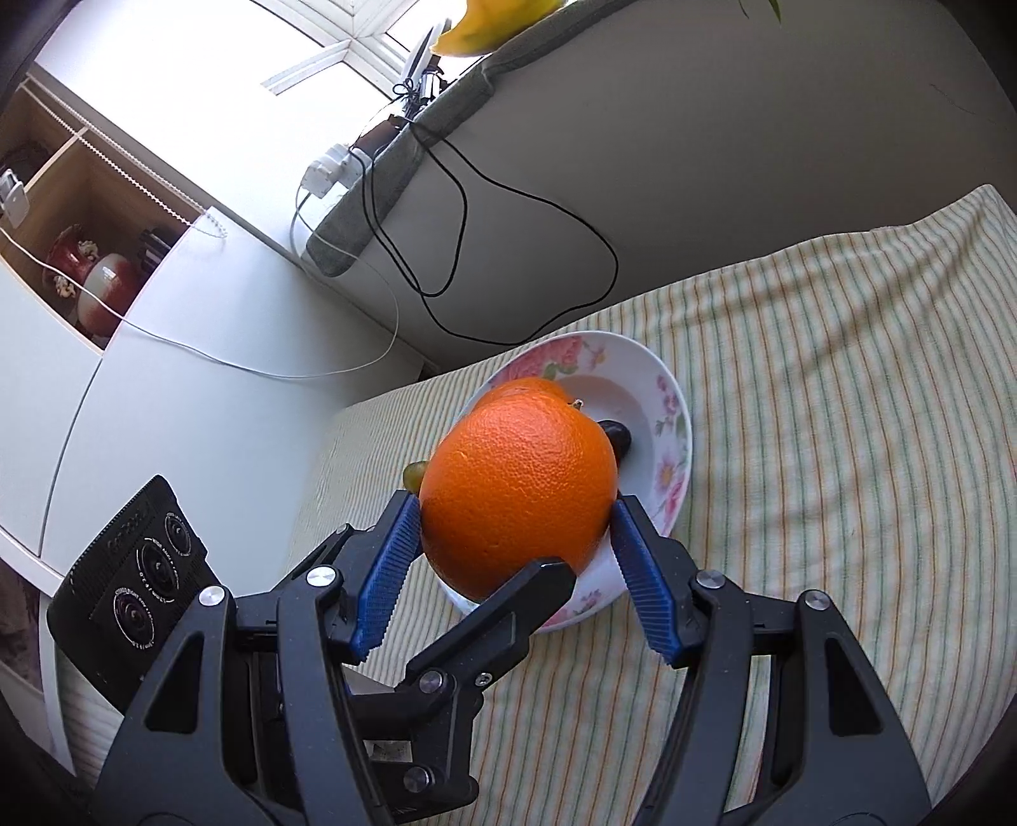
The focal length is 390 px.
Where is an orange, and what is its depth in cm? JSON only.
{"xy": [520, 483], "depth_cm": 10.3}
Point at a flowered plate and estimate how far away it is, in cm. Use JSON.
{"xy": [620, 380], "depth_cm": 21.2}
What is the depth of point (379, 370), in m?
0.672
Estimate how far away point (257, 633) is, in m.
0.059
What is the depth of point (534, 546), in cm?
10.1
